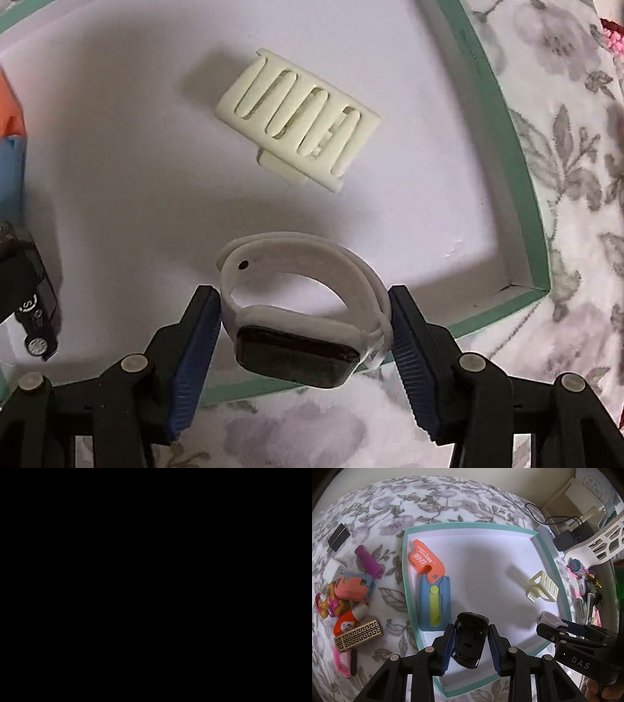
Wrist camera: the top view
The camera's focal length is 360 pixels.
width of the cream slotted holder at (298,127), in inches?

About 1.9 in across.

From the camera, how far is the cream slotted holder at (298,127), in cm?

About 11.6 cm from the camera.

